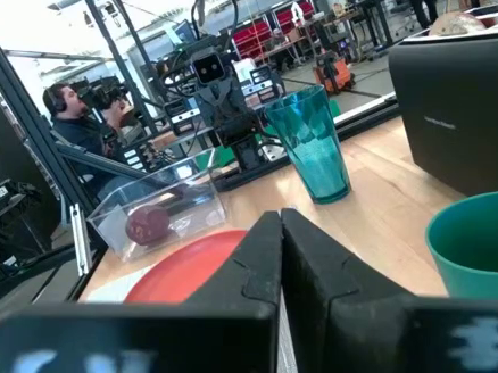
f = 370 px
### Not the length, the width: how wide is the bluish tumbler located at [300, 116]? Give it in centimeters. Format: JSON
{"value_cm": 7.0}

### Measure longest side of the bluish tumbler located at [300, 116]. Give it in centimeters. Format: JSON
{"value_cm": 16.5}

### Quick one: the cup located at [487, 234] or the bluish tumbler located at [300, 116], which is farther out from the camera? Format: JSON
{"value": "bluish tumbler"}

### Calculate the distance from the cup located at [487, 234] to the bluish tumbler located at [300, 116]. Give it in centimeters. Format: JSON
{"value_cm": 29.1}

